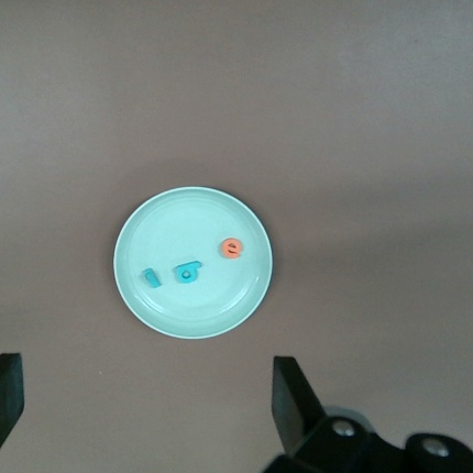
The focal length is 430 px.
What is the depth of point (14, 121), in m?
0.53
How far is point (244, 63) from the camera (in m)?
0.52
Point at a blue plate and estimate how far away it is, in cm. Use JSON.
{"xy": [193, 285], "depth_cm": 55.8}
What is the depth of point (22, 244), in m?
0.56
